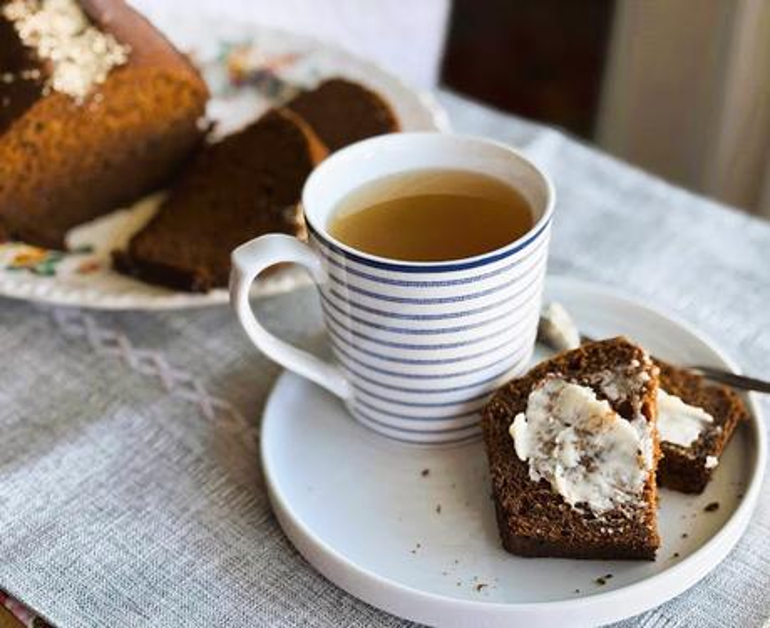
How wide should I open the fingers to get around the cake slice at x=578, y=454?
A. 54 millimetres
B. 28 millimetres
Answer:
A. 54 millimetres
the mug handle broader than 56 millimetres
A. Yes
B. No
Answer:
B. No
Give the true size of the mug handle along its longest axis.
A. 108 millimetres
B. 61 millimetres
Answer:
B. 61 millimetres
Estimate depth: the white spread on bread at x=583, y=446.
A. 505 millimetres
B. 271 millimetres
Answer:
A. 505 millimetres
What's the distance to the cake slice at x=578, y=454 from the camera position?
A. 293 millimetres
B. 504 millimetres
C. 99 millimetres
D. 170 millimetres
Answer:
B. 504 millimetres
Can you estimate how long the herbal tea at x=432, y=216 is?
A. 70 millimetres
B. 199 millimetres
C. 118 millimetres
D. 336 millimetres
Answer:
A. 70 millimetres
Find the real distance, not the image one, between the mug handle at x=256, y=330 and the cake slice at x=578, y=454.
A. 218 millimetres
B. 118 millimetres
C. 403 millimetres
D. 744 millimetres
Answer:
B. 118 millimetres
